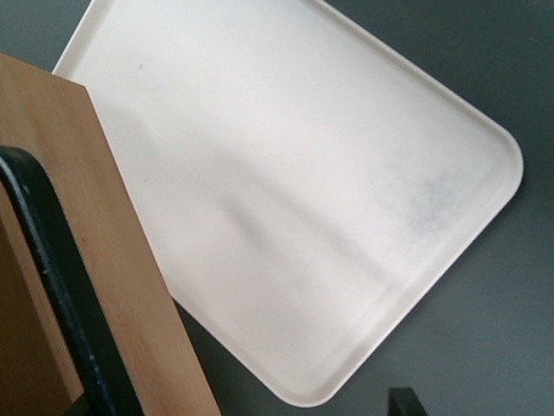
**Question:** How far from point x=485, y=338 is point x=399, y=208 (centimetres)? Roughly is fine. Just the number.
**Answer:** 12

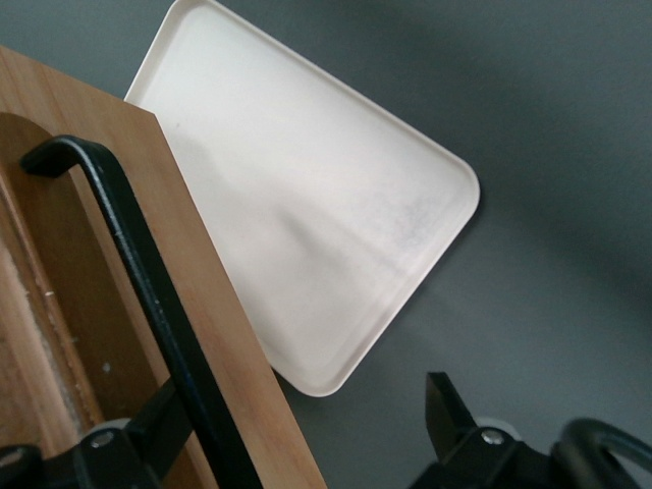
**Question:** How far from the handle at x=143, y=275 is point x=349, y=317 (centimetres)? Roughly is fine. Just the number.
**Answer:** 28

